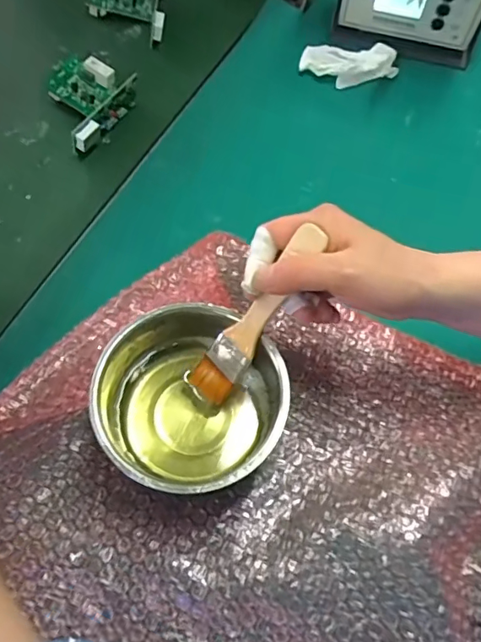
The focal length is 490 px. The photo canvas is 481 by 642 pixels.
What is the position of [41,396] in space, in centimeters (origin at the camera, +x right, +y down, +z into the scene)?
(-13.9, 5.3, 34.7)

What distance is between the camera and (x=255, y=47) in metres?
0.547

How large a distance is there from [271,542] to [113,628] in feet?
0.368

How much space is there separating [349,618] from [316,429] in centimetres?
12.4

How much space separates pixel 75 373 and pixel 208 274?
0.424 feet

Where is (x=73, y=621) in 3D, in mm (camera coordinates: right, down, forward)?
(-106, 190, 313)

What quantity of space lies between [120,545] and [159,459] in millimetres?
60

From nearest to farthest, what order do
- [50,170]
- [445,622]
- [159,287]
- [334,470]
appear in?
[445,622]
[334,470]
[159,287]
[50,170]

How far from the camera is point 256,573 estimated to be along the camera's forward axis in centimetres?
32.0

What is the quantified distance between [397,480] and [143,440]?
0.183m

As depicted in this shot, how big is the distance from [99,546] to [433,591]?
21.8cm

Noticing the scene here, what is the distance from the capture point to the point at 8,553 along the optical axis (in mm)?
327

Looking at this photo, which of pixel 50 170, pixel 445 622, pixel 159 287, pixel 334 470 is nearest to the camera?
pixel 445 622

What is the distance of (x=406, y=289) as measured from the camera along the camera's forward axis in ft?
0.951

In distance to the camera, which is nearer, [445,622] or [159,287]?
[445,622]

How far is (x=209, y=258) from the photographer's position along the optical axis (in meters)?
0.406

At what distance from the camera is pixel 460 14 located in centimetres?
53.0

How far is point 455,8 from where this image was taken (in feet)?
1.719

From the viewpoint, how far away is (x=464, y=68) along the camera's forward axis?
56.5 centimetres

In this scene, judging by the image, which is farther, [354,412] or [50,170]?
[50,170]

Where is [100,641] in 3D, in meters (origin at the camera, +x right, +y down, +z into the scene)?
(-0.087, 0.200, 0.308)

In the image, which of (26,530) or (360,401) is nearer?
(26,530)

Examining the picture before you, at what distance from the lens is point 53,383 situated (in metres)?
0.352
